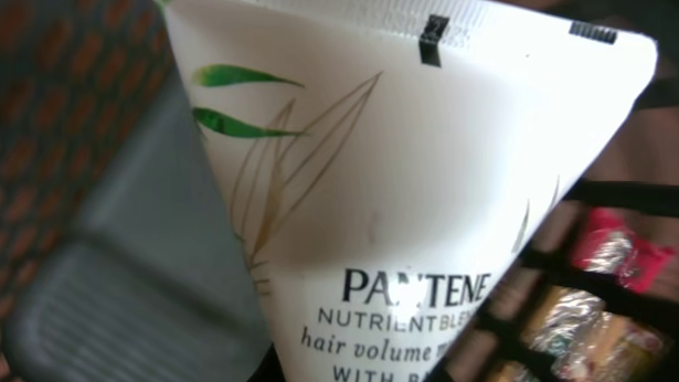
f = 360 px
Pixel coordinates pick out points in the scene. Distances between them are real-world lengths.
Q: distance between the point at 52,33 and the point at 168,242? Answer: 6.9 inches
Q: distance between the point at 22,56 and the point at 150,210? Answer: 5.6 inches
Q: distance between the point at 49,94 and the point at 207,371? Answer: 10.3 inches
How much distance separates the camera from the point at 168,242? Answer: 12.6 inches
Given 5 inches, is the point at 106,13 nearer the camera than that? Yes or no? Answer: no
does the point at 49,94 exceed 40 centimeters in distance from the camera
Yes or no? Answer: no
